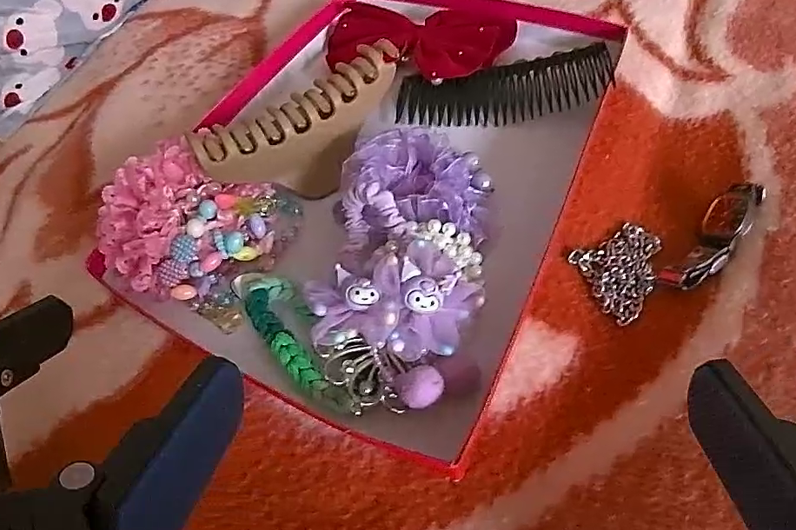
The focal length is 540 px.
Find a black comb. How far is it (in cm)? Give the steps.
Location: (516, 90)
Endpoints: (395, 111), (613, 72)
Span in pixels = sqrt((613 - 395)^2 + (111 - 72)^2) = 221 px
True span: about 13.0 cm
Distance = focal length * true span / span in pixels = 540 * 13.0 / 221 = 31.8 cm
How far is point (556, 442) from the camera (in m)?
0.199
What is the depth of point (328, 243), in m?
0.262
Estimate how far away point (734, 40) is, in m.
0.366
